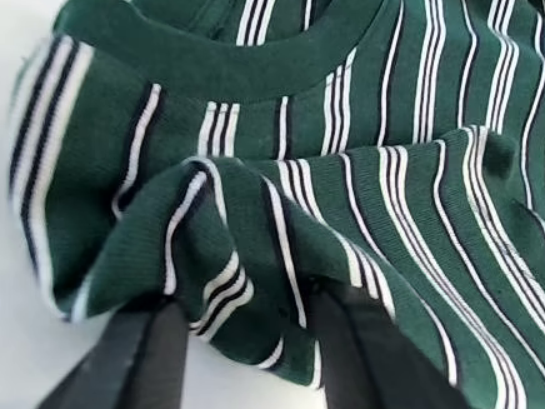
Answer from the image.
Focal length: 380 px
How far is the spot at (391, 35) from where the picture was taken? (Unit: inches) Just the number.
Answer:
6.7
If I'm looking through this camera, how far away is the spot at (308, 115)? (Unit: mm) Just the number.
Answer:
143
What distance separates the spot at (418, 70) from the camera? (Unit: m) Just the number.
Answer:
0.170
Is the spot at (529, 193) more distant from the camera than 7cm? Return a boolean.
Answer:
True
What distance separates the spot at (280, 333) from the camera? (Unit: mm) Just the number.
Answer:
97
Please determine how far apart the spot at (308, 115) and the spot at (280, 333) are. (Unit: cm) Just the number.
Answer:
8.1
